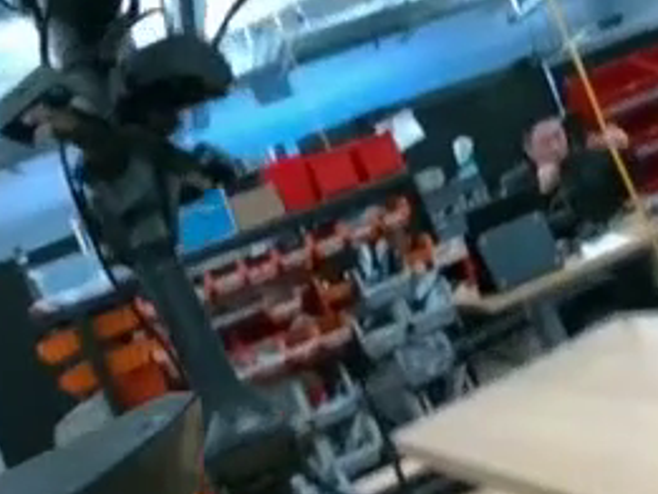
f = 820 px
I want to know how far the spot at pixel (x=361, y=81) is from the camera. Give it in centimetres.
The spot at pixel (x=361, y=81) has a depth from the camera of 488 centimetres.
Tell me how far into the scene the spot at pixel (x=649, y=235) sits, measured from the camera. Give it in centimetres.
The z-distance from the camera to the spot at pixel (x=649, y=235) is 245 centimetres.
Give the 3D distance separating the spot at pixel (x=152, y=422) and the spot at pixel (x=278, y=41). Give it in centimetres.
From the spot at pixel (x=152, y=422) to the spot at pixel (x=278, y=41) it is 491 centimetres.
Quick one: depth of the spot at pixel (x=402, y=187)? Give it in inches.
Looking through the camera, the spot at pixel (x=402, y=187) is about 99 inches away.
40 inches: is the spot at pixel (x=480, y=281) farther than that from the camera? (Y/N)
Y
